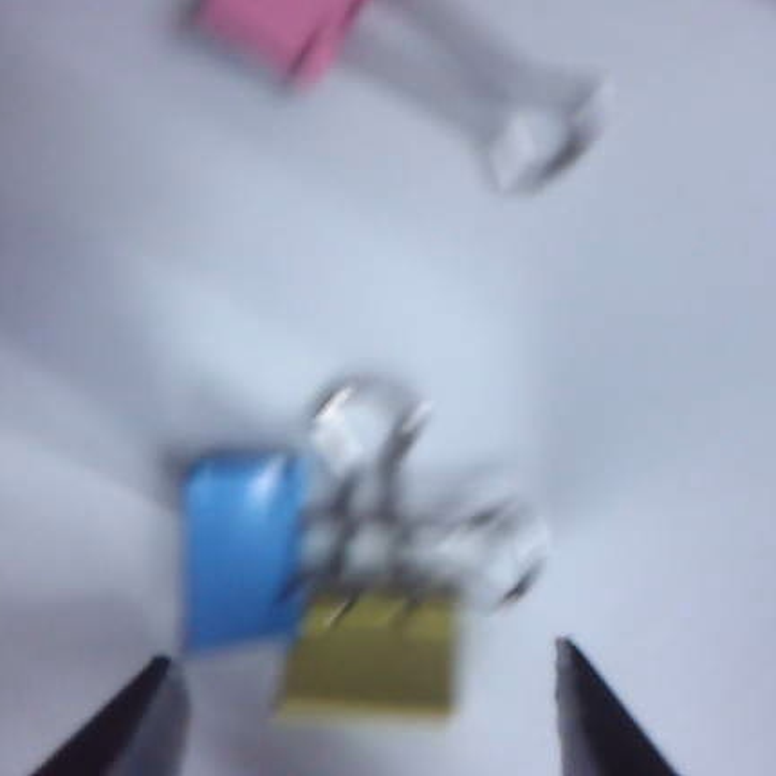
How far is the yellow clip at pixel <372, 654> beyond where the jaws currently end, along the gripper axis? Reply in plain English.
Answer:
The approach-axis offset between the TCP and the yellow clip at pixel <372, 654> is 16 millimetres.
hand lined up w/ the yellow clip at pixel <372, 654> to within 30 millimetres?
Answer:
yes
